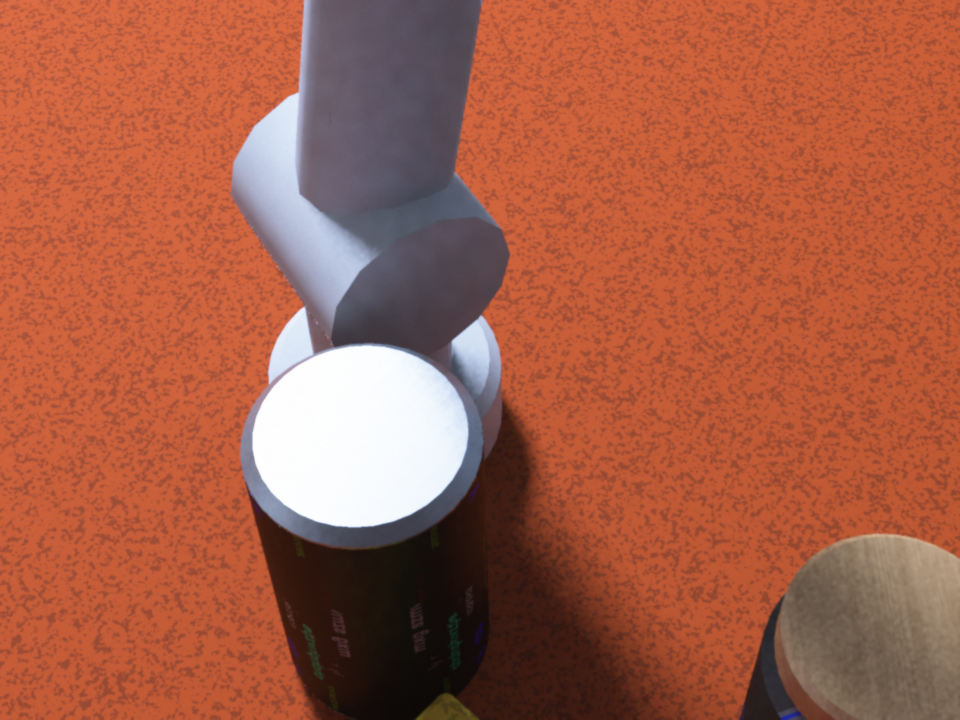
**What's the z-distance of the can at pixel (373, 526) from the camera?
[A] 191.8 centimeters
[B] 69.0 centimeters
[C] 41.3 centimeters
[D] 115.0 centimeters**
C

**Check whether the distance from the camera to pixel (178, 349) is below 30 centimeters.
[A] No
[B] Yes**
A

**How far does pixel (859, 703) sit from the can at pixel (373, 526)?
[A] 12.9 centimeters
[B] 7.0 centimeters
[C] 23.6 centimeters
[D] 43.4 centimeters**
A

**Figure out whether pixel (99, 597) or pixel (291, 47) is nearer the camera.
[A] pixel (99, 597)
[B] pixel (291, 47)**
A

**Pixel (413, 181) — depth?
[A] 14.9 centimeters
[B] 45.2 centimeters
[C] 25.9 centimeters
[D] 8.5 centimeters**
B

